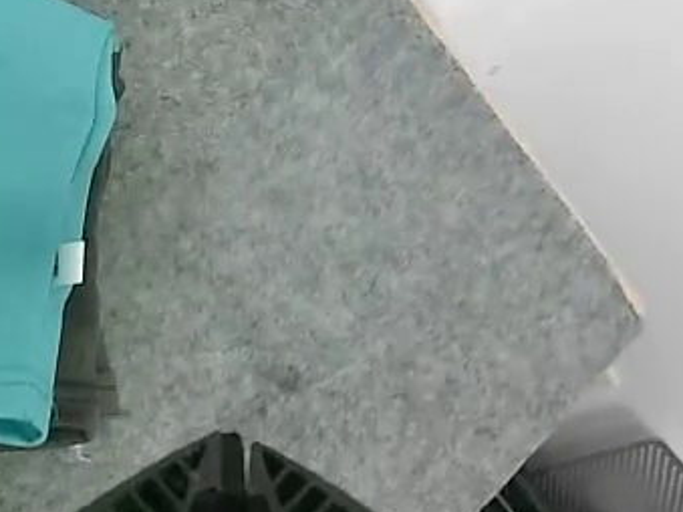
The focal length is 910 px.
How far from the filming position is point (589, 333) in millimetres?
482

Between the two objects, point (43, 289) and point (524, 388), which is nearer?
point (43, 289)

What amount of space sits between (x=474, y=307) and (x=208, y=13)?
19.1 centimetres

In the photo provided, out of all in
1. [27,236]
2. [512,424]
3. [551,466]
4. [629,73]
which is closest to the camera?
[27,236]

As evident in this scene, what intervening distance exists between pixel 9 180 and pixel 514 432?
10.43 inches

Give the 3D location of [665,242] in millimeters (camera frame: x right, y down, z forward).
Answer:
(288, -11, 825)

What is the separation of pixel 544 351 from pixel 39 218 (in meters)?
0.270

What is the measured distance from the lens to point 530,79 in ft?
2.670

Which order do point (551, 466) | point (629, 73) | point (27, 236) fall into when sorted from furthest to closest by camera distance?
point (551, 466)
point (629, 73)
point (27, 236)

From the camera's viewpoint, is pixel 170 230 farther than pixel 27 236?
Yes

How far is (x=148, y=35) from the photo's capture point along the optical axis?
16.37 inches

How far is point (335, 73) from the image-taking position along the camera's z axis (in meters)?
0.460

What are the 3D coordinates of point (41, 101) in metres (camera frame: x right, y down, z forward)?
(-0.102, -0.052, 0.309)

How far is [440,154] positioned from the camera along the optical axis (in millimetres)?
474

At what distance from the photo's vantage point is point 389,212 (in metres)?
0.447

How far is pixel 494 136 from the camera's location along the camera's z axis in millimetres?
496

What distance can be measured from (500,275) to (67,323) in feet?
0.764

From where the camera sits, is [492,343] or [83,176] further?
[492,343]

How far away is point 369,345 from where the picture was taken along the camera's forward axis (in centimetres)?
41.7

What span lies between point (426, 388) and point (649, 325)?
20.95 inches

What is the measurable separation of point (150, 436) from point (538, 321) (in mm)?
215

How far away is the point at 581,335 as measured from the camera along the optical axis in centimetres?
47.9

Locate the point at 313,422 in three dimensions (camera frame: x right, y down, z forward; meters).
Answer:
(-0.012, 0.072, 0.390)
